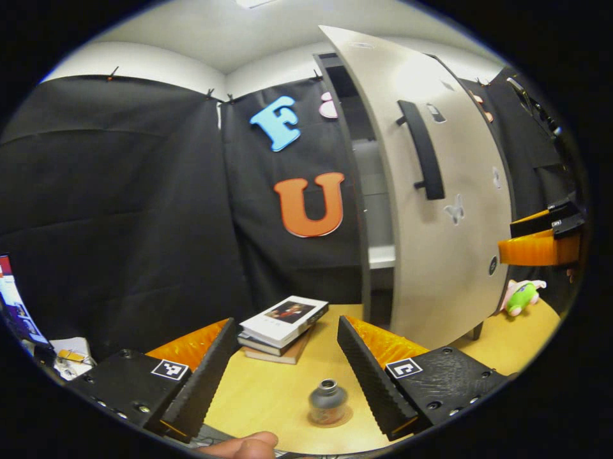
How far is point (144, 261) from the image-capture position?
1.879ft

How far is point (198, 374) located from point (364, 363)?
0.087 metres

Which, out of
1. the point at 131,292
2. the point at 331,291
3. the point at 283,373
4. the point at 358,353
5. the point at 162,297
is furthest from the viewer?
the point at 331,291

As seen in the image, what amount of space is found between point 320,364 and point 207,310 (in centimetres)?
57.4

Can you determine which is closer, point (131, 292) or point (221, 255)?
point (131, 292)

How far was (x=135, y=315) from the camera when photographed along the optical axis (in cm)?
49.0

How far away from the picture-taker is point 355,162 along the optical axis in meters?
0.368

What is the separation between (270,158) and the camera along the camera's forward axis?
914 millimetres

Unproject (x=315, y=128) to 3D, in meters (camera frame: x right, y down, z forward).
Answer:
(0.052, -0.548, 0.865)

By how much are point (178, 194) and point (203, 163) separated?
0.727 ft

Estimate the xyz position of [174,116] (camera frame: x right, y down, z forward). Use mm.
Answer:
(-604, -608, 659)

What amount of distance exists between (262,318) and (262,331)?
0.230ft

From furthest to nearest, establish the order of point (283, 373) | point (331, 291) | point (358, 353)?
point (331, 291), point (283, 373), point (358, 353)

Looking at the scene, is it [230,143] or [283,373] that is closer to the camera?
[283,373]

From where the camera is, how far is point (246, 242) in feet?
3.155

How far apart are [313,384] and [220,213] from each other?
0.852 m

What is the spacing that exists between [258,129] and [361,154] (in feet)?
1.998

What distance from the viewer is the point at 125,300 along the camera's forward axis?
18.67 inches

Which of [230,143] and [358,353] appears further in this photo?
[230,143]

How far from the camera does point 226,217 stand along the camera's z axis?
2.989ft

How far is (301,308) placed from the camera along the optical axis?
23.77 inches

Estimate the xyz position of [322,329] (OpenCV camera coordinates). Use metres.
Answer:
(0.063, 0.402, 0.639)

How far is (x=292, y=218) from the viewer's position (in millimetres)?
882
